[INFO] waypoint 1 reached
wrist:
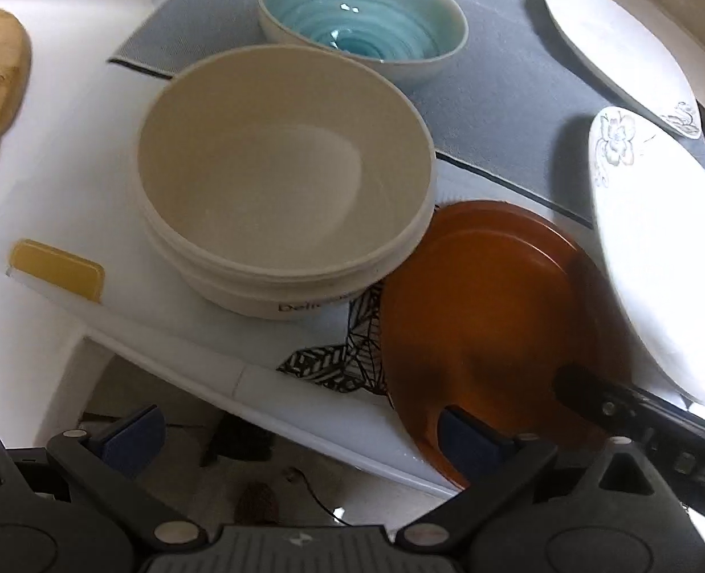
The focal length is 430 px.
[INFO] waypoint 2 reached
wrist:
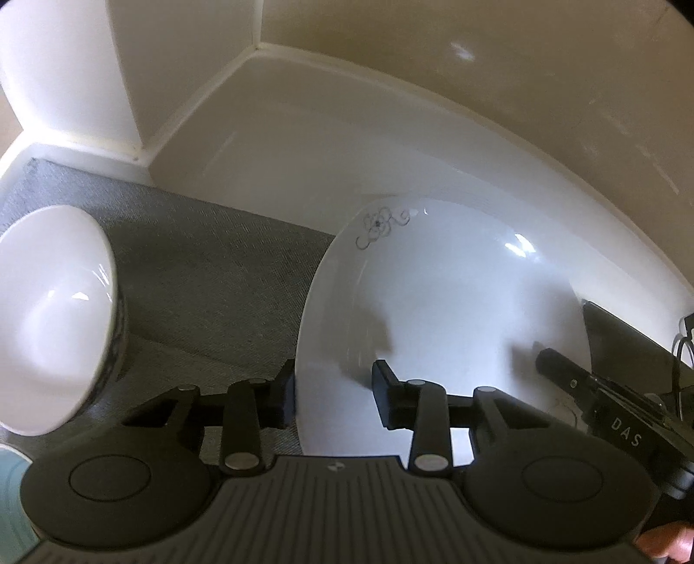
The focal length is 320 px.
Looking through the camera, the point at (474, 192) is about 264 millimetres away.
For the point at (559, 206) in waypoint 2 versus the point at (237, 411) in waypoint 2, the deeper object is the point at (559, 206) in waypoint 2.
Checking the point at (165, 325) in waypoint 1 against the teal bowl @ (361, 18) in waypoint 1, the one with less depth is the point at (165, 325) in waypoint 1.
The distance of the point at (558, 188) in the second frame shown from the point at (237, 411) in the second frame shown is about 372 millimetres.
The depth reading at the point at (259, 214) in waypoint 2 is 204 millimetres.
